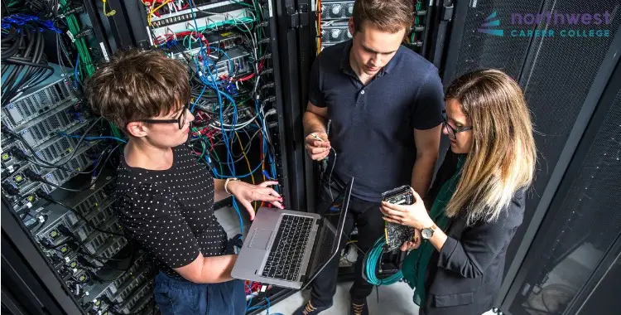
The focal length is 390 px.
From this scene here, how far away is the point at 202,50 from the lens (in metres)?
1.65

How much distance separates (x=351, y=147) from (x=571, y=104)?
0.86m

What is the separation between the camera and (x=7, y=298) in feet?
3.81

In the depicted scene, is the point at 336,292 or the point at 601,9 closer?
the point at 601,9

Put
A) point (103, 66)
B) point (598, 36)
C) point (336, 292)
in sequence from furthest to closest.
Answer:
1. point (336, 292)
2. point (598, 36)
3. point (103, 66)

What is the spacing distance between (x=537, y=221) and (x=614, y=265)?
1.06 ft

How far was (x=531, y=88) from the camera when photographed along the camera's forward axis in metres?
1.62

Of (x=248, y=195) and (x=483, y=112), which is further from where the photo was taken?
(x=248, y=195)

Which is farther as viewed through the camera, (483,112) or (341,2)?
(341,2)

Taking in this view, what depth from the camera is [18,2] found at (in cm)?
130

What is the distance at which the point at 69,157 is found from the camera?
57.2 inches

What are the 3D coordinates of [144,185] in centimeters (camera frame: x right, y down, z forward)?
(-49, 8, 114)

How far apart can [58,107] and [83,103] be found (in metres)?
0.08

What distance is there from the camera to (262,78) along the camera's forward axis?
5.96ft

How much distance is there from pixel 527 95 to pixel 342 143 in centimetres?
80

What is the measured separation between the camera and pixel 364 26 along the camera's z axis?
52.7 inches

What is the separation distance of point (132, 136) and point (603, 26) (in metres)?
1.56

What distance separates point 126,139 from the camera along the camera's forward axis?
155cm

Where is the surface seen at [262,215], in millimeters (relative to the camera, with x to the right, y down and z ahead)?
(-206, 249, 1681)

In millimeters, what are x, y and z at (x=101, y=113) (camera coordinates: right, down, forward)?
(-595, -124, 1107)

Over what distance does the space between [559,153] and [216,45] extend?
5.02 ft

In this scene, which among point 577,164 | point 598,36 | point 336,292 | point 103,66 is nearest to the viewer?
point 103,66

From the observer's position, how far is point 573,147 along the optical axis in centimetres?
156
